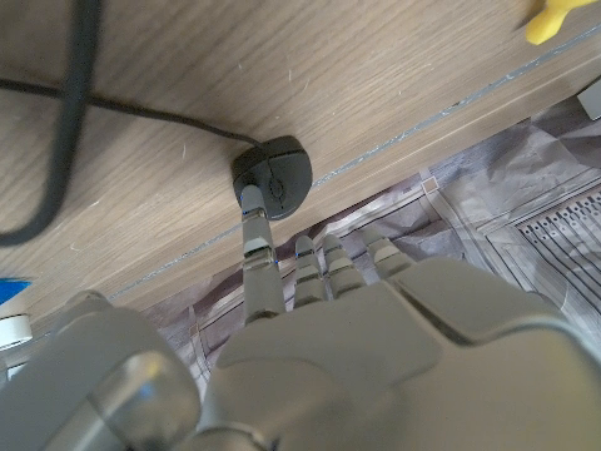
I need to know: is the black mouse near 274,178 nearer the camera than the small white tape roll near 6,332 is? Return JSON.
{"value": true}
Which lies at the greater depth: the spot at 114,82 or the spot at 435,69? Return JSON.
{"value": "spot at 435,69"}
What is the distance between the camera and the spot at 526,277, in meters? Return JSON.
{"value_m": 0.470}
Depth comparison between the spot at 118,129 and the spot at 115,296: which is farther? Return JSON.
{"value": "spot at 115,296"}
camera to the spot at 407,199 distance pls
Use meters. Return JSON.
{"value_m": 0.557}
